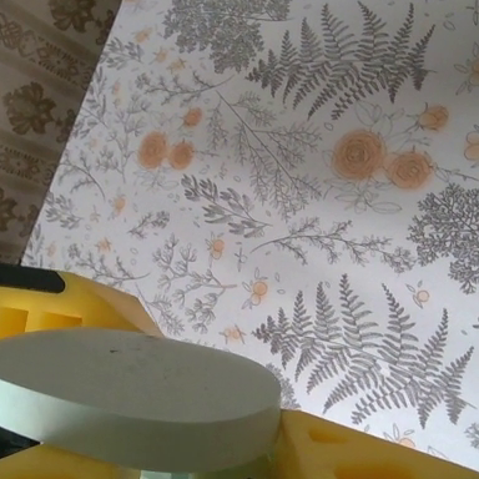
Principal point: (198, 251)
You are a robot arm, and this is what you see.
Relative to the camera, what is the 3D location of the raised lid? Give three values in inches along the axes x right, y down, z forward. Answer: [-0.5, 0.9, 3.1]
